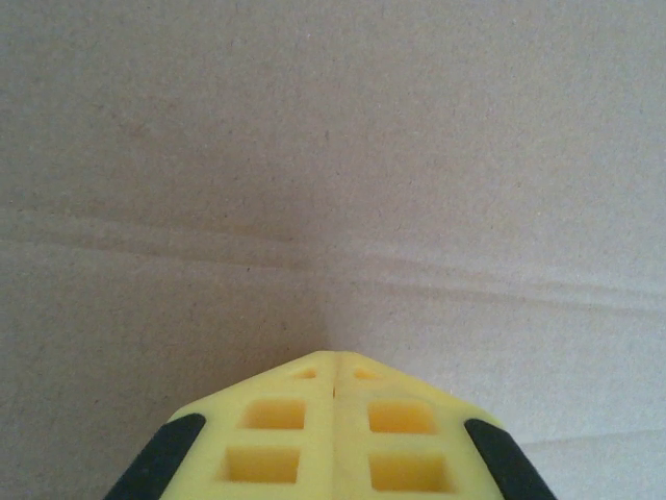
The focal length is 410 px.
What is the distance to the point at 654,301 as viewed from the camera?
5.77 inches

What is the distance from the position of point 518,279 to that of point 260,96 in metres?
0.09

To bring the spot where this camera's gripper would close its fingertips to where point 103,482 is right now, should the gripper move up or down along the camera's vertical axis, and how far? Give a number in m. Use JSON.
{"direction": "down", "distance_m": 0.018}

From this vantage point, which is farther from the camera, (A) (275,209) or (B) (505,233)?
(B) (505,233)

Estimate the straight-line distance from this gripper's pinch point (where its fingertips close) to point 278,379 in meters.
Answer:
0.02

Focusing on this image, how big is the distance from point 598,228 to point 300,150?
0.336 ft

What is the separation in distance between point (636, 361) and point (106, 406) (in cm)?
17.0

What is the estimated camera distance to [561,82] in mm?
116

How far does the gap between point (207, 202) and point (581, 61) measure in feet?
0.37

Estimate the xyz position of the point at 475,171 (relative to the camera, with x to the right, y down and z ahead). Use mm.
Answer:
(38, -20, 108)

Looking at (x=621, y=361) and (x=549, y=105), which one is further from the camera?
(x=621, y=361)

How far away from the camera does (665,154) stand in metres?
0.14

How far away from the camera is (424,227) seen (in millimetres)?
104

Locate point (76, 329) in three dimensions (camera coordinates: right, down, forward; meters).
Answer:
(-0.048, 0.015, 0.076)

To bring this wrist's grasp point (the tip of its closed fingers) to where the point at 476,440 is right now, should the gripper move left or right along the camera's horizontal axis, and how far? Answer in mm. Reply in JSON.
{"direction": "right", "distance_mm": 20}

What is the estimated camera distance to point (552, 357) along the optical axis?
0.13 meters

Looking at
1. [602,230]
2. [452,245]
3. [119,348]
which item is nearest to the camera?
[119,348]

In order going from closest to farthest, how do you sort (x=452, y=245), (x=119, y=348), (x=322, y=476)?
(x=322, y=476)
(x=119, y=348)
(x=452, y=245)

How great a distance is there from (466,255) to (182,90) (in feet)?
0.26

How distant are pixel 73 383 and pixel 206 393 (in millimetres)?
25

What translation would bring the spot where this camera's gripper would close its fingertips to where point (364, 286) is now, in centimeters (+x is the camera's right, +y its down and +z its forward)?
(0.7, -2.0, 0.4)

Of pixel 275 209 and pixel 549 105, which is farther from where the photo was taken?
pixel 549 105

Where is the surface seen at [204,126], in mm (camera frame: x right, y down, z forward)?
(-25, -24, 81)

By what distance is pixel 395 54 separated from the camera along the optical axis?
0.310 feet

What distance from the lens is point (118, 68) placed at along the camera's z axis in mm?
74

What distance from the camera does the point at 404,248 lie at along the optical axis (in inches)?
4.03

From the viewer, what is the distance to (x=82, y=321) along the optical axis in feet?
0.25
